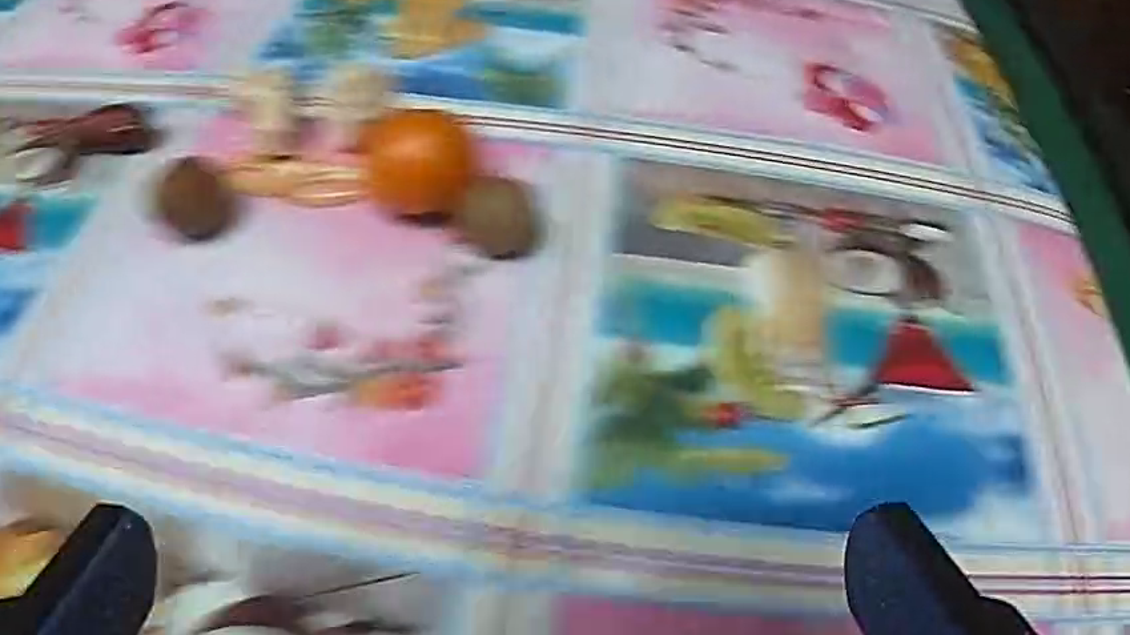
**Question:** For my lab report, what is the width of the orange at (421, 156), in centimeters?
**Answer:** 3.1 cm

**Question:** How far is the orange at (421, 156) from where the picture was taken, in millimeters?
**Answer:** 226 mm

